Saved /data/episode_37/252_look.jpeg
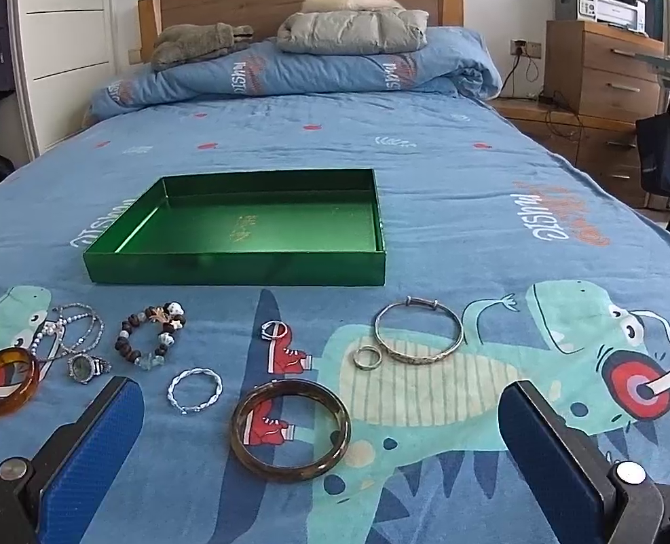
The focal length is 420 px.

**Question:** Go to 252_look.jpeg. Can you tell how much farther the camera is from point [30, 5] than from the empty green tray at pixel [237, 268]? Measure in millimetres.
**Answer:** 730 mm

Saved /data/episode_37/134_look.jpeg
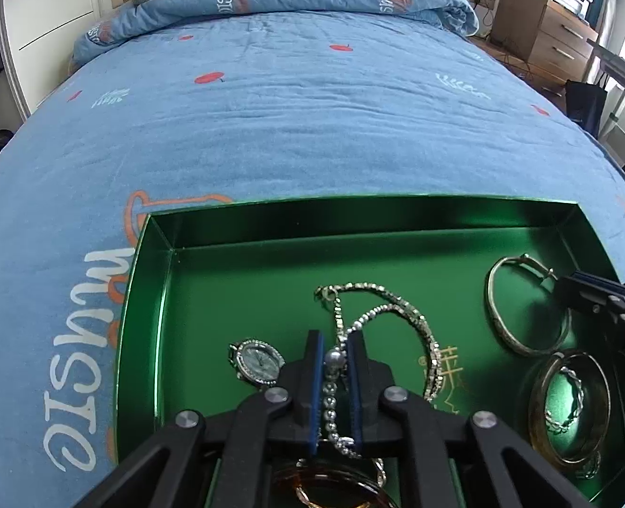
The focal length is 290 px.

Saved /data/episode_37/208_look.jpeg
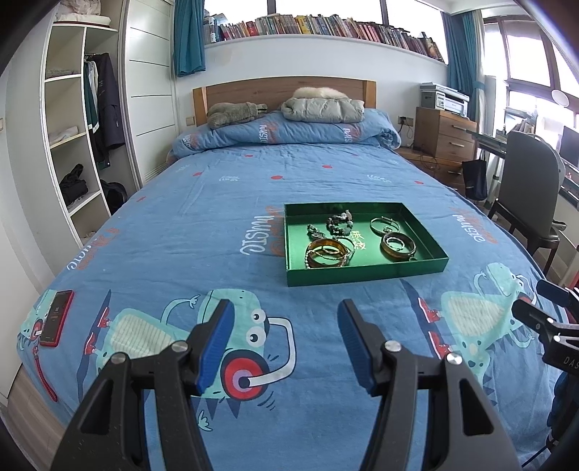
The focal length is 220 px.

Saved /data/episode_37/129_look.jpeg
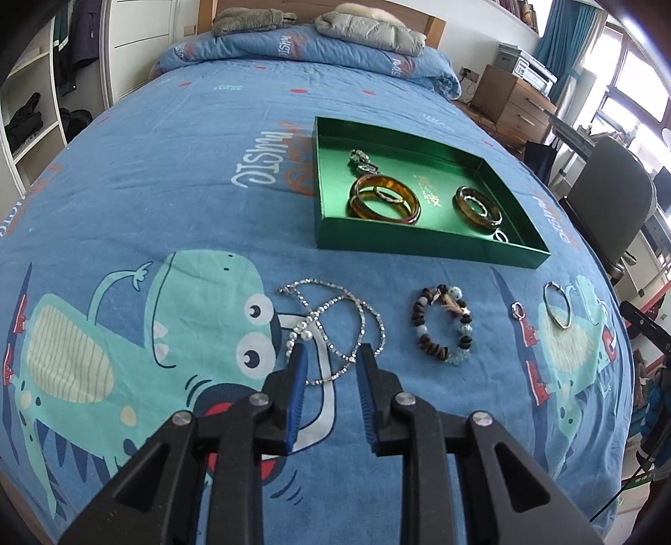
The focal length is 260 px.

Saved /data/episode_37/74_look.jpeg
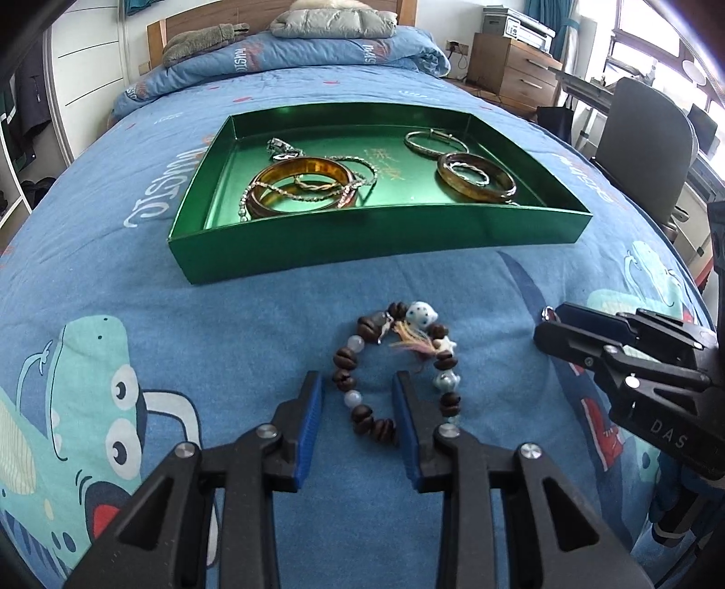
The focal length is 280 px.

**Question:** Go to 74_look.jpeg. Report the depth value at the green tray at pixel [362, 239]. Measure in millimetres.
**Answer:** 142 mm

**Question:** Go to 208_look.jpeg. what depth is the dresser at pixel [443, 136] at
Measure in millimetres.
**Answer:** 1333 mm

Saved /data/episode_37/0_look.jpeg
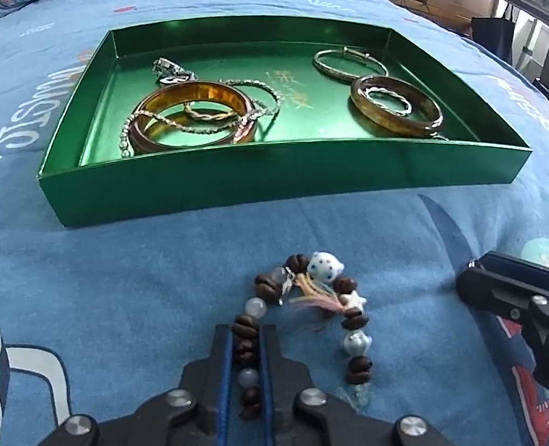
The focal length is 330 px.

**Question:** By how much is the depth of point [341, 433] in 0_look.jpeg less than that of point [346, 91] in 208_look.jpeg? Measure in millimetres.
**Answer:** 1416 mm

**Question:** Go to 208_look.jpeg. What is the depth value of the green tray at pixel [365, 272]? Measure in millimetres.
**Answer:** 332 mm

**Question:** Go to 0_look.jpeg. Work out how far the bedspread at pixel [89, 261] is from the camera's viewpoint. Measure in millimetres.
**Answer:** 131 mm

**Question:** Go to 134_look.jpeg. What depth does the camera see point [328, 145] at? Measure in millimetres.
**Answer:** 228 mm

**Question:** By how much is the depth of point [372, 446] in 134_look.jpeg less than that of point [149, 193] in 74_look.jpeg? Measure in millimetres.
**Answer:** 134 mm

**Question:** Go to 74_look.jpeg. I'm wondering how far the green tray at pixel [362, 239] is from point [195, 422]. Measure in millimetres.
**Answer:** 121 mm

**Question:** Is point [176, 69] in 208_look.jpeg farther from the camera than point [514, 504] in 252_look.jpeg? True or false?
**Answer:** True

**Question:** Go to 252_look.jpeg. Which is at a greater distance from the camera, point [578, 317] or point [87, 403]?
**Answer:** Point [578, 317]

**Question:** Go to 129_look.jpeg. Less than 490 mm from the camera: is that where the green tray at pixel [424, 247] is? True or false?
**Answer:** True

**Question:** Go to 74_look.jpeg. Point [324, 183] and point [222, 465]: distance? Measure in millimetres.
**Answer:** 187 mm

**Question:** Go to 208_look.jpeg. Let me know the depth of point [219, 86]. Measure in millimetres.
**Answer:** 1460 mm

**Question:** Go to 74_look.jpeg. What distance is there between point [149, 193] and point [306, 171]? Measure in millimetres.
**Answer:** 162 mm

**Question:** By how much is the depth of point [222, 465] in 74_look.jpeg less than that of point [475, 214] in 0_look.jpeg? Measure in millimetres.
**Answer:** 107 mm

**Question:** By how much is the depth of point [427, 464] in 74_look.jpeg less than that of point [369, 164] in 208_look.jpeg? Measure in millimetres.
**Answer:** 866 mm

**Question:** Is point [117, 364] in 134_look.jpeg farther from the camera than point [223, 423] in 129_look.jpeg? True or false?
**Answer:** True

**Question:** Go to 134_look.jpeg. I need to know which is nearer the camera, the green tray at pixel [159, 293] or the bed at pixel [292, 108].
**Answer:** The green tray

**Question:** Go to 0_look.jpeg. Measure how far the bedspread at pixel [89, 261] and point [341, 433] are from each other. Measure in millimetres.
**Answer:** 125 mm

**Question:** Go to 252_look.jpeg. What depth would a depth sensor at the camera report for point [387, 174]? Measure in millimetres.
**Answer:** 628 mm

